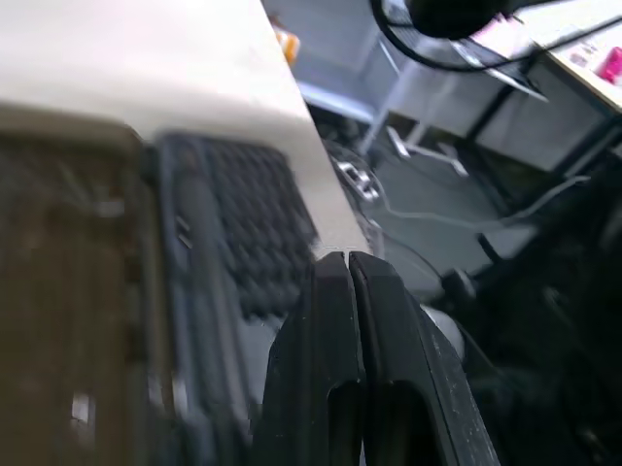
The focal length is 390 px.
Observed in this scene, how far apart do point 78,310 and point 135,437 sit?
4.8 cm

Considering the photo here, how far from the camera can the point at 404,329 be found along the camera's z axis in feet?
0.219

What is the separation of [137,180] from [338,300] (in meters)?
0.150

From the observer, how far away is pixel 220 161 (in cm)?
21.6

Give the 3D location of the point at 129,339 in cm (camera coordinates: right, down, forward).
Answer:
(-6.4, 3.7, 13.4)

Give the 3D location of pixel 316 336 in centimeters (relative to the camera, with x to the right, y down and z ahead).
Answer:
(0.1, 1.7, 6.3)

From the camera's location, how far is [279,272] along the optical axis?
7.08 inches

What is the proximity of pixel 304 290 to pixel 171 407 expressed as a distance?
7.9 cm

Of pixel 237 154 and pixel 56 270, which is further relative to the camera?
pixel 237 154

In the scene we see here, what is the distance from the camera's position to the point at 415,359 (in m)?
0.062

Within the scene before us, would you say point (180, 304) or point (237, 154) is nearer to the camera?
point (180, 304)

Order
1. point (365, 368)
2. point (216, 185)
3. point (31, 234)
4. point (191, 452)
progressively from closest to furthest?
1. point (365, 368)
2. point (191, 452)
3. point (31, 234)
4. point (216, 185)

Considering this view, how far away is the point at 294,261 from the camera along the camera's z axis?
188 millimetres

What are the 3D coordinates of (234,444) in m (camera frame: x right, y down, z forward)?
(-0.024, 0.065, 0.117)

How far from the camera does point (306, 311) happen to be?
6.9 cm

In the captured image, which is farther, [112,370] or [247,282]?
[247,282]

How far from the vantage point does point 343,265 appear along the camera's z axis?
8.3 centimetres

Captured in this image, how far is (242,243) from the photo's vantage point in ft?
0.596

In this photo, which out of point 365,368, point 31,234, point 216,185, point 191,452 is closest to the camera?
point 365,368

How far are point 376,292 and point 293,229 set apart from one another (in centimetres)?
13.3

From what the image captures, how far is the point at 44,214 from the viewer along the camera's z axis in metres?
0.154

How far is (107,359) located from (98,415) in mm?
18

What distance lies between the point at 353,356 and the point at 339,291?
0.015m
